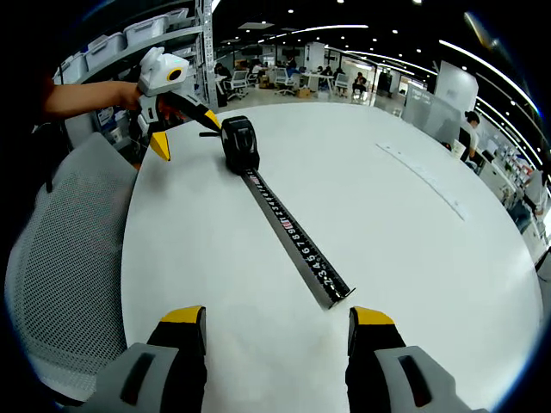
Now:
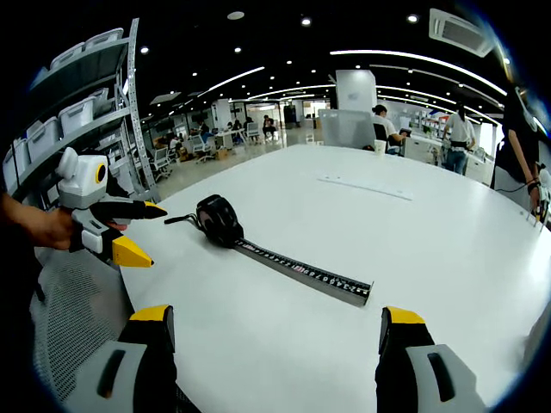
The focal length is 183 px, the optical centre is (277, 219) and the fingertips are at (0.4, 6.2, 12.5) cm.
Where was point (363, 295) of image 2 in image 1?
[334, 297]
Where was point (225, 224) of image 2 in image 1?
[239, 148]
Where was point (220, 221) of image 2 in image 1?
[235, 143]
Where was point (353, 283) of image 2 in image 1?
[332, 275]
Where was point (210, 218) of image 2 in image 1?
[226, 138]
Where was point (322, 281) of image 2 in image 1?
[300, 252]
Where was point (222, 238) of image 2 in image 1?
[232, 161]
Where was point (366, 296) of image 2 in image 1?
[337, 300]
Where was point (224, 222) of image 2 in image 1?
[238, 145]
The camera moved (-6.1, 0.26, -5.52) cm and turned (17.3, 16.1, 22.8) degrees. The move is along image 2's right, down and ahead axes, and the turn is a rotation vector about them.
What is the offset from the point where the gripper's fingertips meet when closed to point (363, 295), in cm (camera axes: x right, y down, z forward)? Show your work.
Same point in image 1: (334, 297)
Lens distortion: too large to triangulate
Depth by eye ≈ 18.7 cm
Right of the camera ≈ 10.2 cm
Down from the camera ≈ 9.0 cm
From the fingertips = (right, down, depth) - fingertips = (10.2, 9.0, 18.7) - (0.4, 6.2, 12.5) = (9.8, 2.8, 6.2) cm
If I closed now, would that point be between the fingertips? no
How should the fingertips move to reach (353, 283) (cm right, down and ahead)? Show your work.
Same point in image 1: (332, 275)
Lens distortion: too large to triangulate
Depth by eye ≈ 20.6 cm
Right of the camera ≈ 9.5 cm
Down from the camera ≈ 8.0 cm
From the fingertips = (right, down, depth) - fingertips = (9.5, 8.0, 20.6) - (0.4, 6.2, 12.5) = (9.1, 1.8, 8.1) cm
If I closed now, would that point be between the fingertips? no
